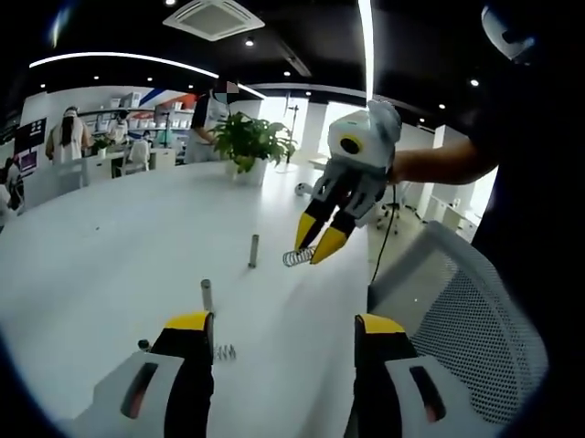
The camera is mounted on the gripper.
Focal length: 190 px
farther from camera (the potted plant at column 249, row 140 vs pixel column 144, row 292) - The potted plant at column 249, row 140.
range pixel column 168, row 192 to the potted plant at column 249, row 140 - 38.1 cm.
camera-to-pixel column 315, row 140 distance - 485.6 cm.
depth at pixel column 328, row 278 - 32.7 cm.
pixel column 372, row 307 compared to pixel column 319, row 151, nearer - Pixel column 372, row 307.
